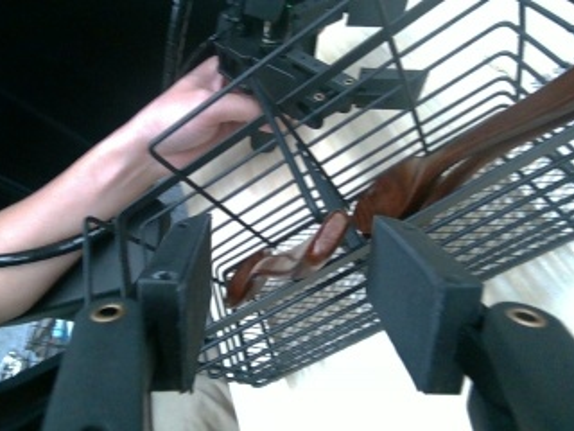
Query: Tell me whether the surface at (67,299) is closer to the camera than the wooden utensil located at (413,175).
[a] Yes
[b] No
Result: b
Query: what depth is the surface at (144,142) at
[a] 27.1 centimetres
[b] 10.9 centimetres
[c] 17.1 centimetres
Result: a
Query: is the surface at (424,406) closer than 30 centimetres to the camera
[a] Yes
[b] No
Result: a
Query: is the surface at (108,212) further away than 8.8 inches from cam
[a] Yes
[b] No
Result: a
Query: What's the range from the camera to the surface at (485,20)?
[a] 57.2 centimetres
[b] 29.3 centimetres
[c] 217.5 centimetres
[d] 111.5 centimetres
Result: b
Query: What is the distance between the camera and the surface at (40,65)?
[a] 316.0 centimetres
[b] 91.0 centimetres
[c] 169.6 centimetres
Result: b
